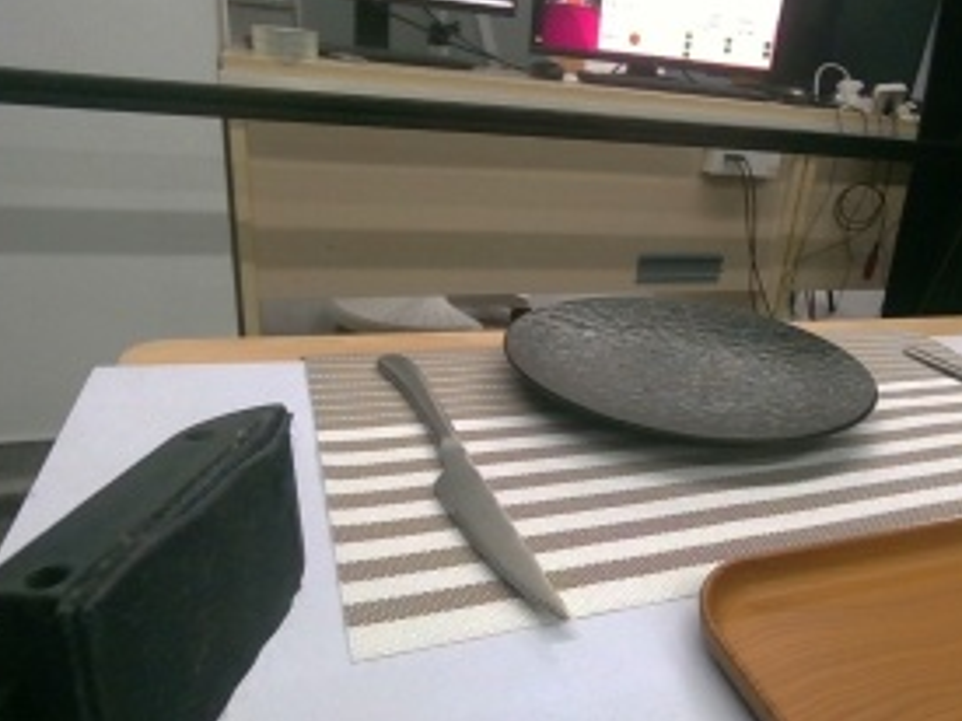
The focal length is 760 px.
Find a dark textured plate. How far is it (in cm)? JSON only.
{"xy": [697, 372], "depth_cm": 44.7}
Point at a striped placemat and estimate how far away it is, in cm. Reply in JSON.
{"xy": [634, 509], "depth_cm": 31.5}
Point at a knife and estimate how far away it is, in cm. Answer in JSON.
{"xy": [460, 488], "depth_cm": 31.2}
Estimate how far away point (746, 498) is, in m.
0.332
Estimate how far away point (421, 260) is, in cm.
148.4
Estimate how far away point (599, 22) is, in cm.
172.3
